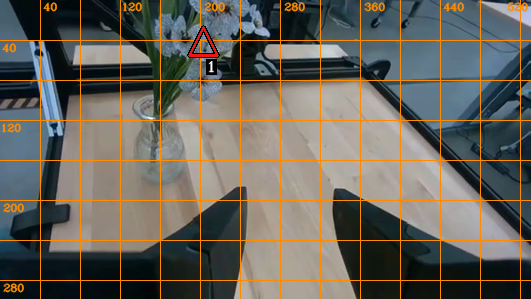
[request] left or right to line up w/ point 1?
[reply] Left
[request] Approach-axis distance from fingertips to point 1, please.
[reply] 14.2 centimeters
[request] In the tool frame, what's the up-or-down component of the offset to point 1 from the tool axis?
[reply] Up 6.2 centimeters
